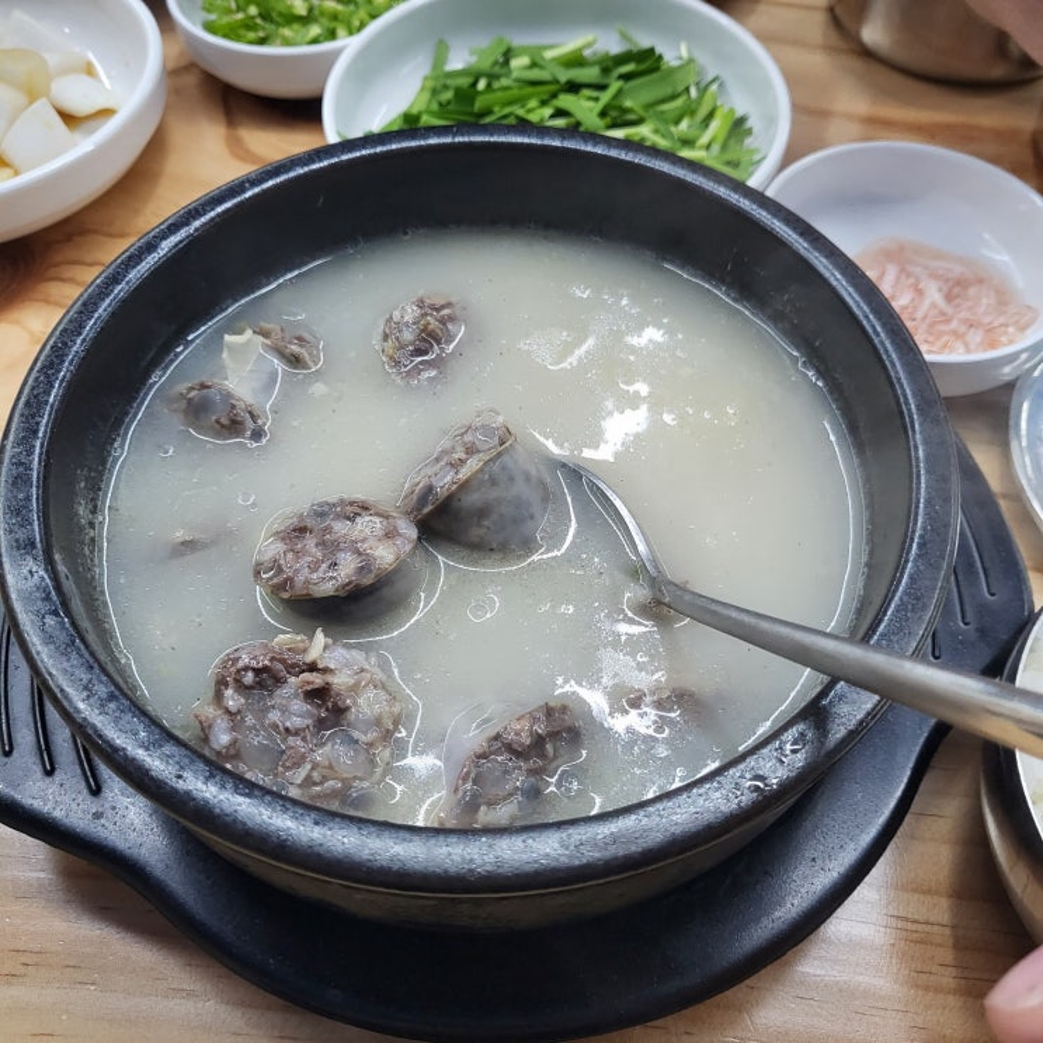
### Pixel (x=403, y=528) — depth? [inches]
The depth is 11.0 inches.

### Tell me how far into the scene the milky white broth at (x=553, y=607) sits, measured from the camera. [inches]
11.2 inches.

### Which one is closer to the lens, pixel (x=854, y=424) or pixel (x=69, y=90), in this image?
Looks like pixel (x=854, y=424).

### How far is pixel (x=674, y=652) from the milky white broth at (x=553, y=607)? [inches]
Looks like 0.9 inches.

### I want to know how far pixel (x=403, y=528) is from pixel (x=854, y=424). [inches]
It comes to 3.5 inches.

